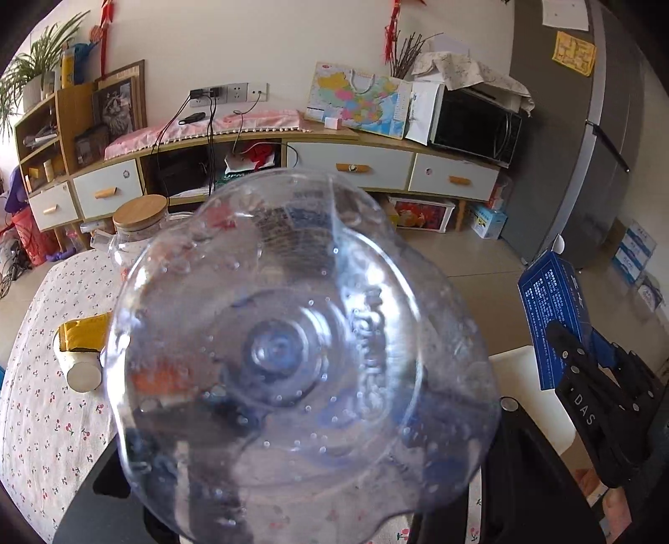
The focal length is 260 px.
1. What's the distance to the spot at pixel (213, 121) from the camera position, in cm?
71.4 cm, roughly.
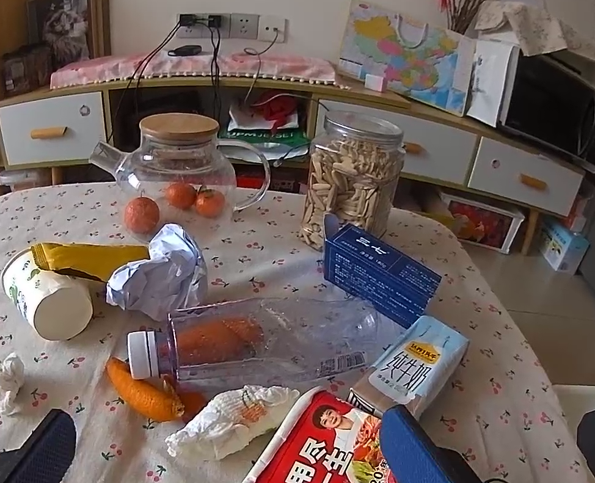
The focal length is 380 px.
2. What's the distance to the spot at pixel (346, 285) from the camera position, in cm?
36.5 cm, roughly.
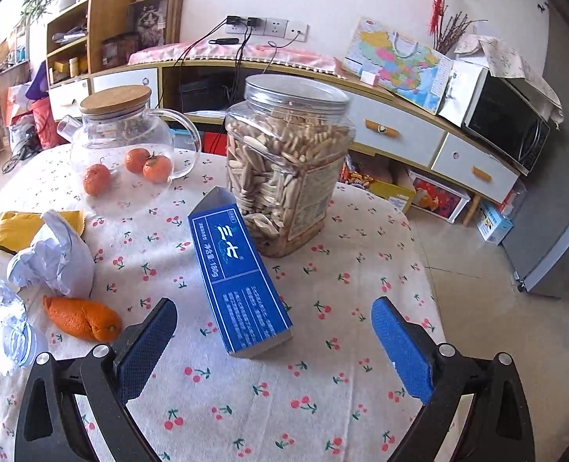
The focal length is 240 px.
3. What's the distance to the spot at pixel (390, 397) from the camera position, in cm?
14.7 cm, roughly.
